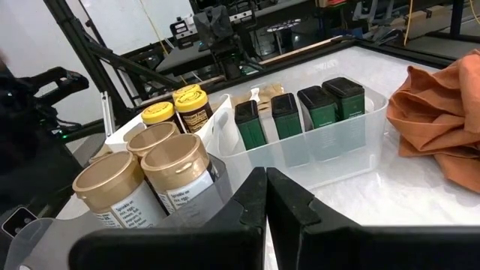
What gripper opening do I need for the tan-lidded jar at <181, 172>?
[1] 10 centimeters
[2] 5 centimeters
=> 2
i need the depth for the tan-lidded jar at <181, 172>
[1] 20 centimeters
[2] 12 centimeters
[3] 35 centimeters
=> 1
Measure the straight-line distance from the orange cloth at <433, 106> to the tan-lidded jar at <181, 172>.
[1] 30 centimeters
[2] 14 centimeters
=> 1
